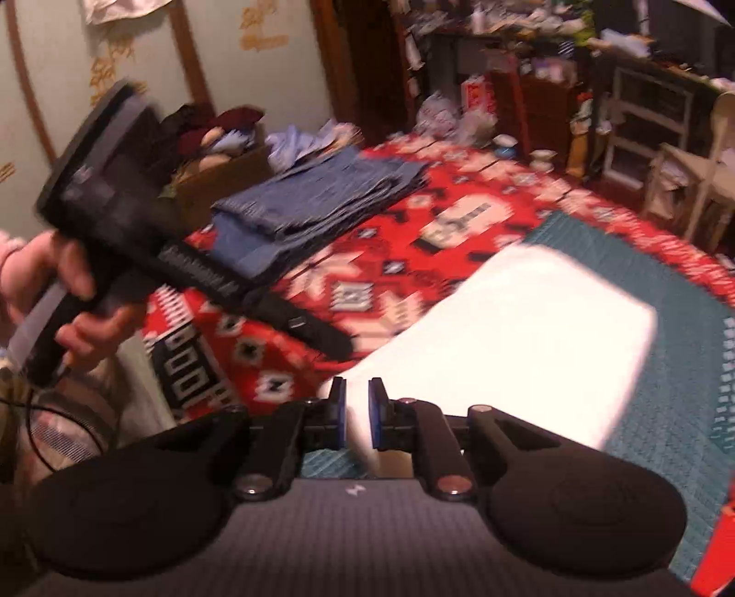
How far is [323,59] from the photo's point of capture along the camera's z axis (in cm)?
149.6

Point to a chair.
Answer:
(720, 177)

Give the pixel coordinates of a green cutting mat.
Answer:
(665, 404)

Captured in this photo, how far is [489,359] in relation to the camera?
180 millimetres

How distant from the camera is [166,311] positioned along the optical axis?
12.84 inches

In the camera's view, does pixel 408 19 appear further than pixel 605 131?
Yes

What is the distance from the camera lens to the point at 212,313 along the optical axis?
31.4cm

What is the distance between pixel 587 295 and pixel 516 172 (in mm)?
317

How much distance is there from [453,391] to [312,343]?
79mm

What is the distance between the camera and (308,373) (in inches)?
9.88

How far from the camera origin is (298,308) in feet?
0.579

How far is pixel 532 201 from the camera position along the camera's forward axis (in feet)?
1.249

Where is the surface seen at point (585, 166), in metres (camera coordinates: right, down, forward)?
(1.129, -0.660, 1.292)

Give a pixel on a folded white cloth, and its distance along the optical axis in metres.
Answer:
[528,331], 0.190 metres

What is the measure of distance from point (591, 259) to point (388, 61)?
243.2 cm

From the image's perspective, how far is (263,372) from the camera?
256mm

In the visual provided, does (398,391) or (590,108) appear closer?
(398,391)

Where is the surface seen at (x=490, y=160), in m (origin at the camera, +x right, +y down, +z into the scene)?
(0.215, -0.223, 0.476)

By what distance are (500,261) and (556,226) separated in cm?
16.6
